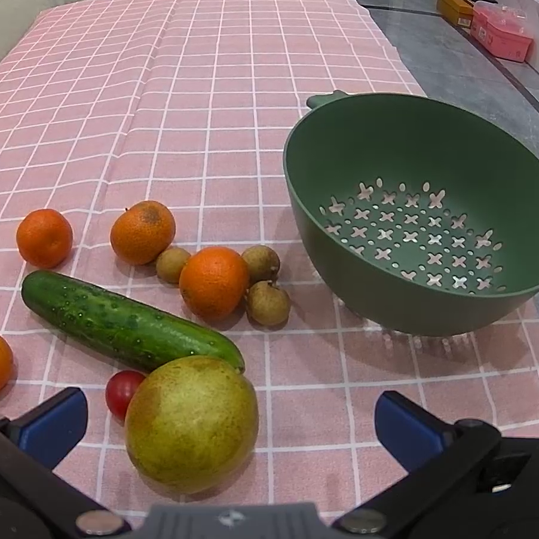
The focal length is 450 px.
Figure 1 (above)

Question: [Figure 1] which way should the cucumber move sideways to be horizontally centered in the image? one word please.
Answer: Right.

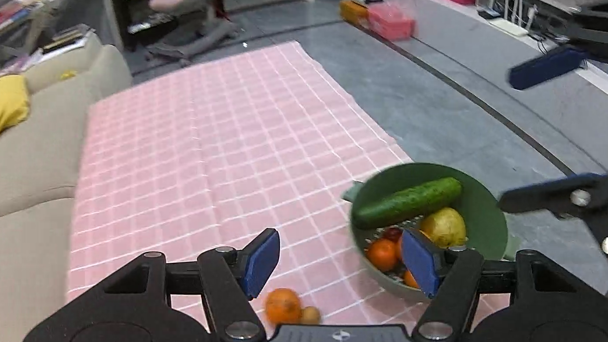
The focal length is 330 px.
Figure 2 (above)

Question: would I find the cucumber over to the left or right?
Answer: Right.

